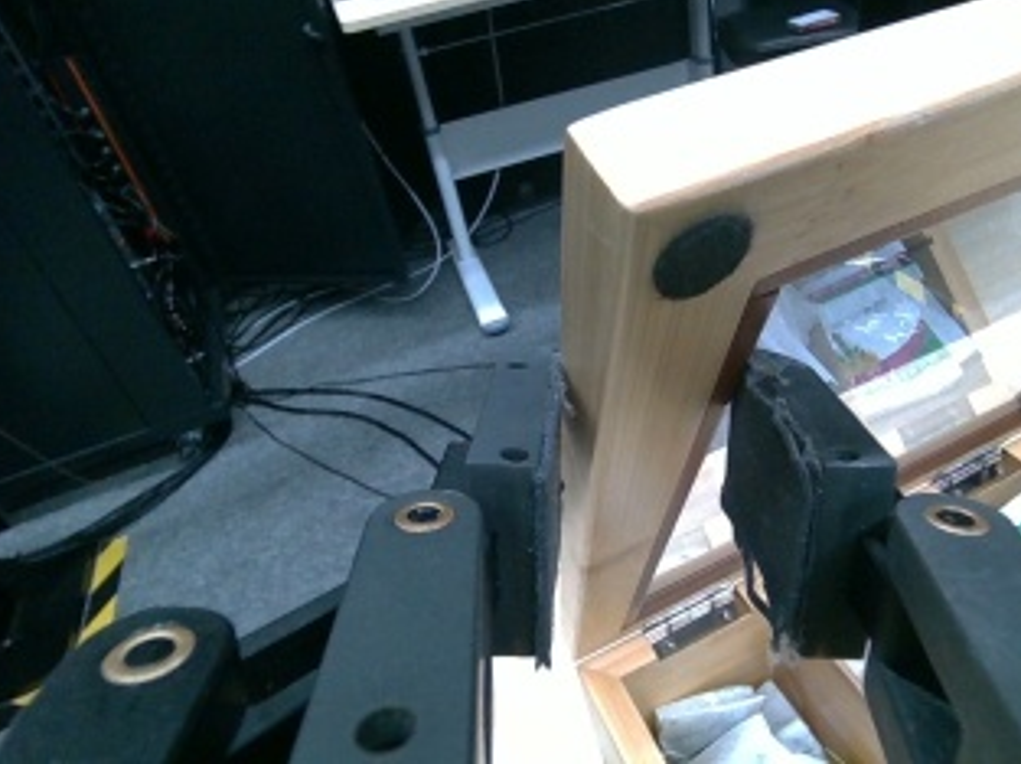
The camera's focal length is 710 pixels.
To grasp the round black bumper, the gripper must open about 0.5 in.
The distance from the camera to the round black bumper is 3.0 in.
